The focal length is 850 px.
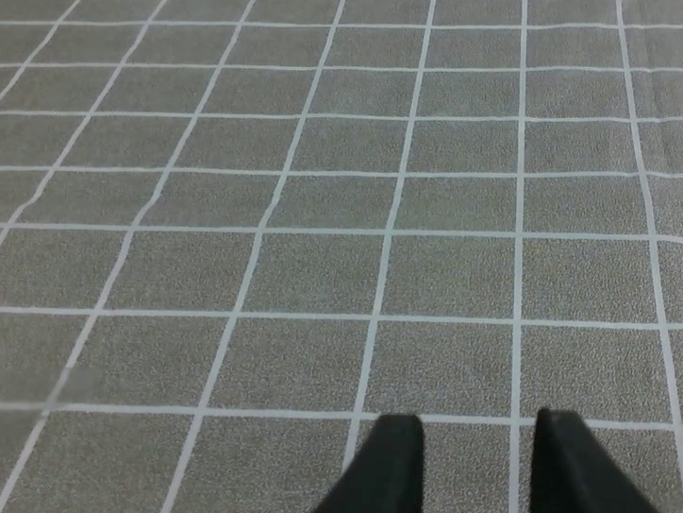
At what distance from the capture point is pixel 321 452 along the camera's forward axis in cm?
25.1

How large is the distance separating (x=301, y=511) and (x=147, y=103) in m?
0.227

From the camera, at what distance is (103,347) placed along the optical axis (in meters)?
0.293

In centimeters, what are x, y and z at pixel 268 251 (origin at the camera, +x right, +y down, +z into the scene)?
(-2.6, -0.2, 31.8)

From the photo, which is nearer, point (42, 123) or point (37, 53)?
point (42, 123)

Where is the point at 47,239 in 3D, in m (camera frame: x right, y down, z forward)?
(-0.109, -0.006, 0.336)

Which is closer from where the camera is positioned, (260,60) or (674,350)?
(674,350)

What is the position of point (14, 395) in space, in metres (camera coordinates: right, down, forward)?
(-0.101, 0.043, 0.282)

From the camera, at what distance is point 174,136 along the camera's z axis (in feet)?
1.242

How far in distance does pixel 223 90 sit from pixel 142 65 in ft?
0.161

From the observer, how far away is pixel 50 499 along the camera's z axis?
252 mm

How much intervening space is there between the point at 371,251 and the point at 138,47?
0.649 feet

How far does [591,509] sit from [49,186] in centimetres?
31.5

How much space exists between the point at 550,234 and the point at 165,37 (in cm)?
23.7

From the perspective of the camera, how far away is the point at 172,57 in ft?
1.406

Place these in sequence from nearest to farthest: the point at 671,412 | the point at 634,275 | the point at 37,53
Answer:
the point at 671,412 → the point at 634,275 → the point at 37,53

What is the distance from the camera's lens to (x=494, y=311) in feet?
0.926

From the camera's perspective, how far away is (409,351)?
27.4 cm

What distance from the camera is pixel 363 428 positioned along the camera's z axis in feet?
0.838

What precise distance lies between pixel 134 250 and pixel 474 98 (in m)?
0.159

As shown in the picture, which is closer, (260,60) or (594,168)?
(594,168)

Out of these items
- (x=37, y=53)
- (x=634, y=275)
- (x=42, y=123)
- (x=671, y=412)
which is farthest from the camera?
(x=37, y=53)

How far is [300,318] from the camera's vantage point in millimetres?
291
